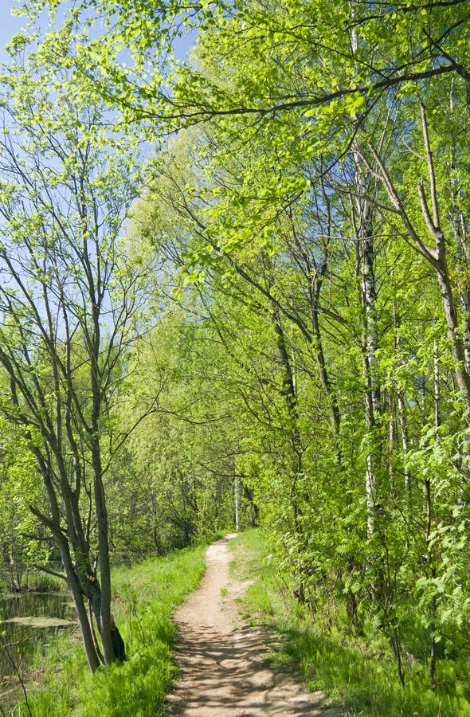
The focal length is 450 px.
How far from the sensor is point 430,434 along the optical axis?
3148mm

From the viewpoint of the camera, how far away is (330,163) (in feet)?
23.7

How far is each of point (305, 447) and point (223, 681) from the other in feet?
10.4

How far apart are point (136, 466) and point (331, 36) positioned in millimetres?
16743

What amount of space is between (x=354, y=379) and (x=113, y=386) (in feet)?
14.1

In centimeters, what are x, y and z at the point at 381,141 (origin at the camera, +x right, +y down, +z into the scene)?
(151, -225, 469)

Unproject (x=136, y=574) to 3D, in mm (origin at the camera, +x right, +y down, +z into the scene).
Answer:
(-3572, 7852, 16422)

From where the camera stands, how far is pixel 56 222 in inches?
266

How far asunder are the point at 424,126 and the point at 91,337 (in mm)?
5599

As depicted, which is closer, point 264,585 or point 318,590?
point 318,590

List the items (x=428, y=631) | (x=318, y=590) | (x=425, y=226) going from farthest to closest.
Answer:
1. (x=425, y=226)
2. (x=318, y=590)
3. (x=428, y=631)

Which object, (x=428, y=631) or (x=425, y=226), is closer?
(x=428, y=631)

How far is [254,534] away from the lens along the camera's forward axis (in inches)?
669

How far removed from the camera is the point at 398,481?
14.5 ft

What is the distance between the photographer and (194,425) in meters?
12.1

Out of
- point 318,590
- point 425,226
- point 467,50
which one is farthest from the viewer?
point 425,226

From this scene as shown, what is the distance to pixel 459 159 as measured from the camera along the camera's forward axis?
777 cm

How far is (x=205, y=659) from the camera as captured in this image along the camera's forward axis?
638 centimetres

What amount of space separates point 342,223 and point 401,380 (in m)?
5.11

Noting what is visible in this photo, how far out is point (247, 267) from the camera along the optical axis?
8562mm

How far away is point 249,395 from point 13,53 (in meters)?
6.13

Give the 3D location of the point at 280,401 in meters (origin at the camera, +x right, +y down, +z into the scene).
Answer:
(0.71, 0.68, 7.12)

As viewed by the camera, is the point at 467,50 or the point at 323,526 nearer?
the point at 467,50
